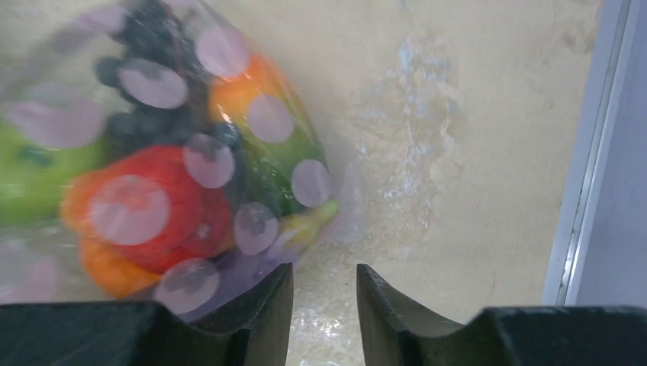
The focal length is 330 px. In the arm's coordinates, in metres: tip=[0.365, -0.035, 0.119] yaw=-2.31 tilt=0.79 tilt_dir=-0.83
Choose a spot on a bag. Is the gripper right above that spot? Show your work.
Bag: pixel (252, 229)
Spot straight below the gripper: (316, 250)
Gap right in the image ≈ -0.035 m
Gap up in the image ≈ 0.015 m
Image right, in the arm's axes = (cos(yaw), sin(yaw)) = (cos(-2.31), sin(-2.31)) = (-0.674, -0.739)
Image up, in the arm's axes = (-sin(yaw), cos(yaw)) = (0.739, -0.674)
Move = gap right × image right + gap up × image up = -0.035 × (-0.674, -0.739) + 0.015 × (0.739, -0.674) = (0.035, 0.016) m
New position = tip + move = (0.365, -0.035) + (0.035, 0.016) = (0.400, -0.019) m
Distance to move = √(0.035² + 0.016²) = 0.038 m
Lined up (within 0.02 m)? 0.038 ≥ 0.02, so no
